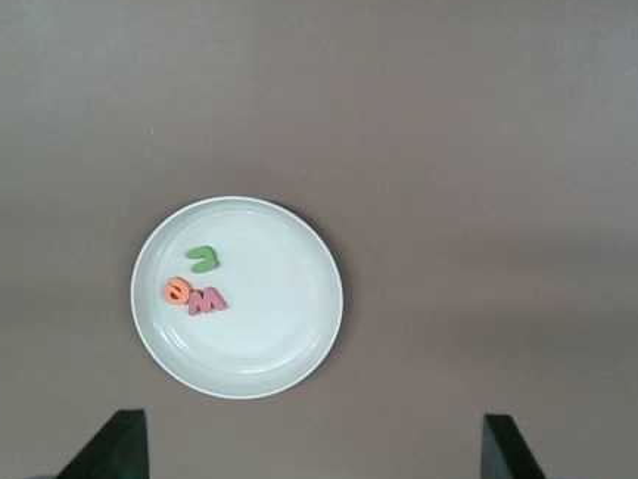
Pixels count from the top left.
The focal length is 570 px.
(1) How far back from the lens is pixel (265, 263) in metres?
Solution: ~0.551 m
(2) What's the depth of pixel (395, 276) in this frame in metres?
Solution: ~0.553 m
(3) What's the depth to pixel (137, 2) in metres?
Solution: ~0.512 m
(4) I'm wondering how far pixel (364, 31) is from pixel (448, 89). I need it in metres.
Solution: ~0.092 m
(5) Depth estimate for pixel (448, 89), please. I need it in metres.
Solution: ~0.513 m
